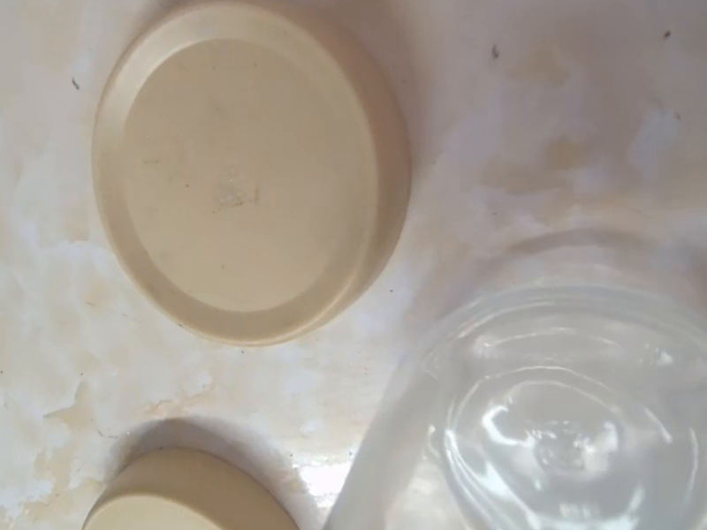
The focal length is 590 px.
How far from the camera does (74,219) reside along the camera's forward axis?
18.7 centimetres

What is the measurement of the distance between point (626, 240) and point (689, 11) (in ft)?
0.15

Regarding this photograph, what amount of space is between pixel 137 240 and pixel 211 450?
73 mm

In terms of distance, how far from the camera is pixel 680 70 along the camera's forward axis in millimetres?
135

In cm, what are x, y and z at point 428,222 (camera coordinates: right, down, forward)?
(1.8, -1.0, 15.6)

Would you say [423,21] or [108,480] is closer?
[423,21]

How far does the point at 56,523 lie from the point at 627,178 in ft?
0.76

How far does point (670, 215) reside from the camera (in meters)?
0.14

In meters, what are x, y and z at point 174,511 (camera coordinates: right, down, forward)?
(-0.057, 0.072, 0.178)

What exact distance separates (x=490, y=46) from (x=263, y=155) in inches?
2.25

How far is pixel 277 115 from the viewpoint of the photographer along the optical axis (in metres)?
0.14

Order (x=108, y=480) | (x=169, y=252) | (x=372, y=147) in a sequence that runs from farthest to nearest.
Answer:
1. (x=108, y=480)
2. (x=169, y=252)
3. (x=372, y=147)

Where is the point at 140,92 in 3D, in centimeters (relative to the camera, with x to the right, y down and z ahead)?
(-5.6, -4.1, 15.0)

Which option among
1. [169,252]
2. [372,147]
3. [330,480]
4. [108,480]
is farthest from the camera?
[108,480]

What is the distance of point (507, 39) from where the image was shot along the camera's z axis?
0.14 meters

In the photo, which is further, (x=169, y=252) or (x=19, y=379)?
(x=19, y=379)

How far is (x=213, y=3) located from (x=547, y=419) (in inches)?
4.70

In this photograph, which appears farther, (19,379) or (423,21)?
(19,379)

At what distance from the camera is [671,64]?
5.34 inches

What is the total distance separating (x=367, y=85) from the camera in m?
0.14

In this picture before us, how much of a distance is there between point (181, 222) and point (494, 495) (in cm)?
10.3

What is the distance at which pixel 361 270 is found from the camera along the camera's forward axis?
5.78 inches

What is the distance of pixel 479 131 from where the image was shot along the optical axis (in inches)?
5.84
